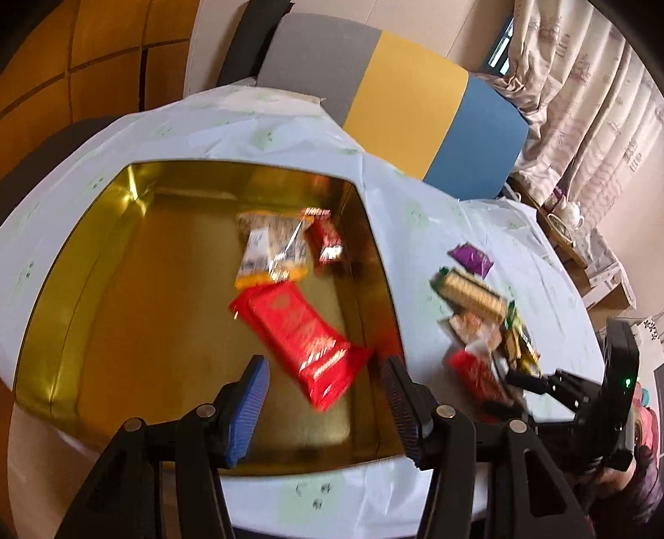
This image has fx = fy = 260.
1. From this vantage point, how far off is the large red packet @ column 300, row 338?
about 189mm
2. When you look at this photo, can you tell me which of the two, the spot at column 436, row 390 or the spot at column 358, row 440, is positioned farther away from the camera that took it?
the spot at column 436, row 390
3. What is the distance between the camera and the small dark red packet @ column 326, row 241?
about 258mm
4. quick check: the gold-lined box @ column 119, row 291 or the spot at column 416, row 233 closer to cam?
the gold-lined box @ column 119, row 291
5. Guess how far the spot at column 410, row 147 is from the lens.
about 918mm
6. Is the camera more than 600mm away from the spot at column 481, row 137?
yep
